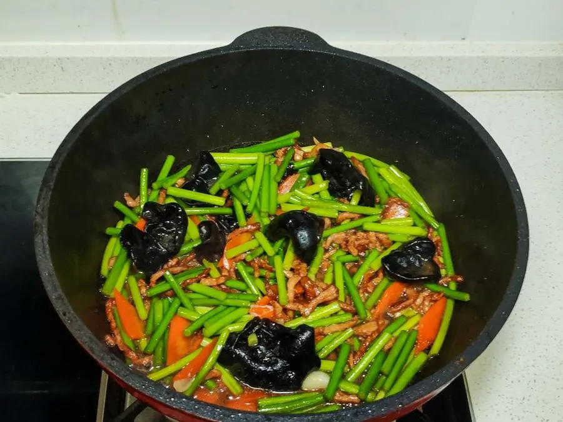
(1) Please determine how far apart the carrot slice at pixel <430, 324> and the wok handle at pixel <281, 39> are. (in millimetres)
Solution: The distance is about 227 millimetres.
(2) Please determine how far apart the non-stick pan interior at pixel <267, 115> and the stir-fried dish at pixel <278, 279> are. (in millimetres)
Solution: The distance is about 146 millimetres.
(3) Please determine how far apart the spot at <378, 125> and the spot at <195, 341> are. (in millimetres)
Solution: The distance is about 215 millimetres.
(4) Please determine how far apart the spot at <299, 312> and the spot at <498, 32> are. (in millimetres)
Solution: The distance is about 321 millimetres.
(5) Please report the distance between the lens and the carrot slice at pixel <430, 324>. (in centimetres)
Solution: Looks like 59.9 centimetres.
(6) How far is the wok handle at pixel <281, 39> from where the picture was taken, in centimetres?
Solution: Roughly 62.8 centimetres.
